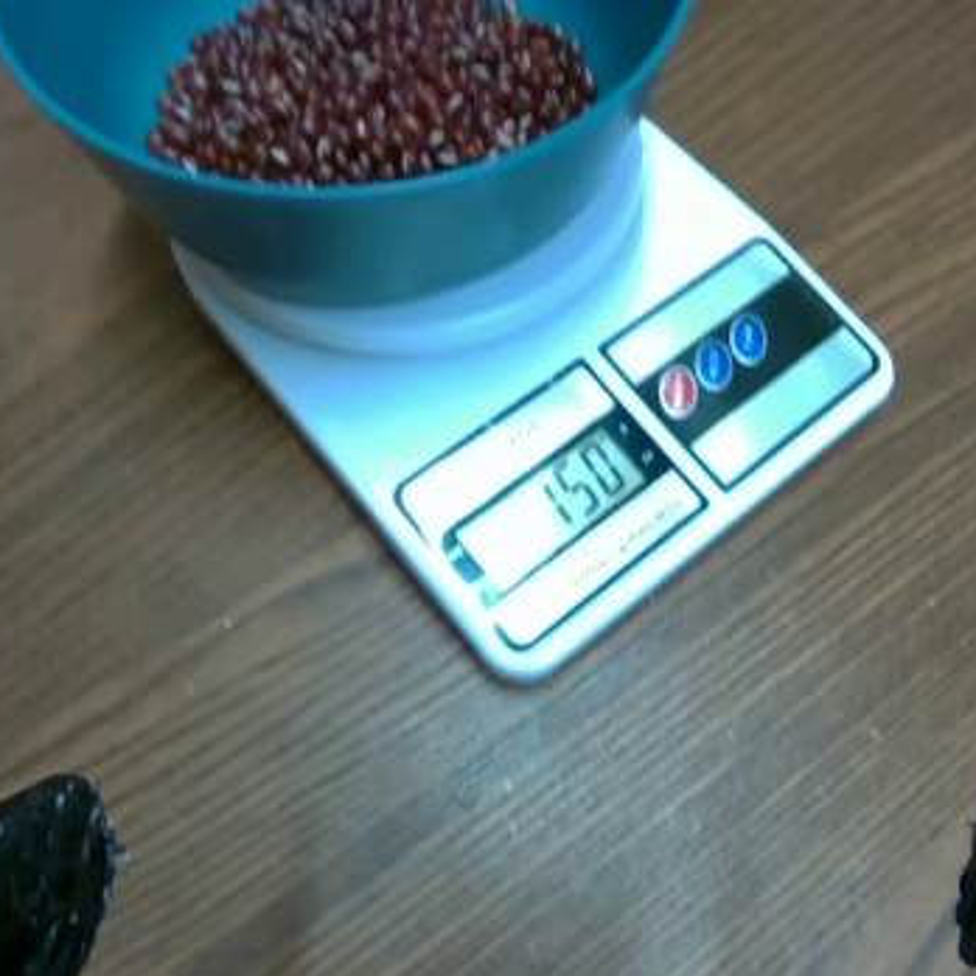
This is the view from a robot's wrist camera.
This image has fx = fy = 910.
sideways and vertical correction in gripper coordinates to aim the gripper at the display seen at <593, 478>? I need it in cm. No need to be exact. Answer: Go 1 cm right and 3 cm down.
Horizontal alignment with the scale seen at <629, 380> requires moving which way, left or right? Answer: The scale seen at <629, 380>? right.
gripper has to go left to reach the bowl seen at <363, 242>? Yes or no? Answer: yes
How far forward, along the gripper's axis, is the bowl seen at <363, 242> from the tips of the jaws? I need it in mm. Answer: 132 mm or so.
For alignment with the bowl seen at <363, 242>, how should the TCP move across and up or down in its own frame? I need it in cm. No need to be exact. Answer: You'd move 4 cm left and 4 cm up.
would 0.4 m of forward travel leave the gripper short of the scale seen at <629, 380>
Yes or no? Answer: no
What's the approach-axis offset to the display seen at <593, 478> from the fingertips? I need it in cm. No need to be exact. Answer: Around 16 cm to go.
